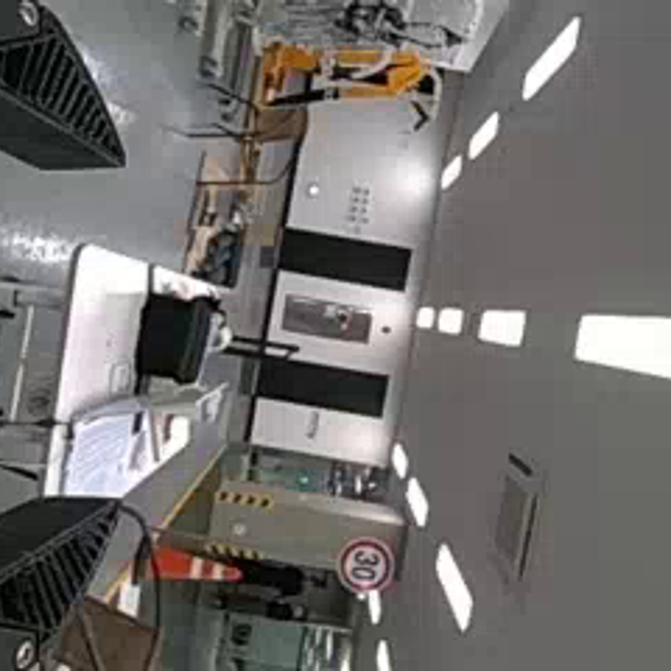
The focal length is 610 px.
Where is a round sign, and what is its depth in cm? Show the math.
Pixel: (367, 560)
Edge pixels: (339, 566), (392, 566)
Size in pixels = 392 − 339 = 53 px
Real size ≈ 45.5 cm
Distance = focal length × real size / size in pixels = 610 × 45.5 / 53 = 523.7 cm
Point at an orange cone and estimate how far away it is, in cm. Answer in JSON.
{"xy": [183, 566], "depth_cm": 476.5}
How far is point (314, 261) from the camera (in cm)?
858.8
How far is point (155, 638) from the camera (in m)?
2.160
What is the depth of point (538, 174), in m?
4.912
